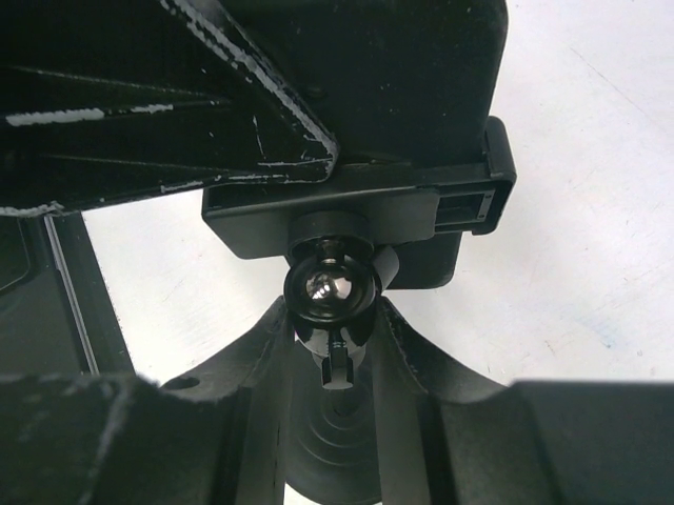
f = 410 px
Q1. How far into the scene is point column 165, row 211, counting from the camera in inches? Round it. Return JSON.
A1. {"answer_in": 14}

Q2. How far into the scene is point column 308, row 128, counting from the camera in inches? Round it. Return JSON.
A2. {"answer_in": 4}

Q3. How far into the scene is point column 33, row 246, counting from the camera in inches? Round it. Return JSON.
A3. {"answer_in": 14}

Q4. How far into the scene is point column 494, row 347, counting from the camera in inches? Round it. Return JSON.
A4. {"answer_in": 11}

